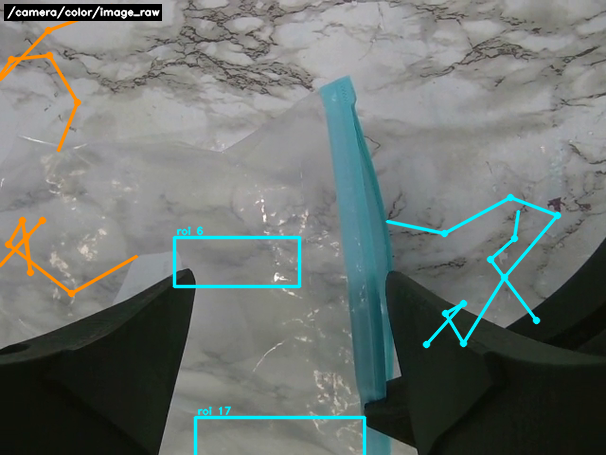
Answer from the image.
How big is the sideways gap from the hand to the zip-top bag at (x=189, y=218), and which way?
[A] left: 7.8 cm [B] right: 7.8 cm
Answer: A
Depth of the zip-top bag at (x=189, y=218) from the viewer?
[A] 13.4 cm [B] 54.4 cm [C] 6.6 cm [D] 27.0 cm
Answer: D
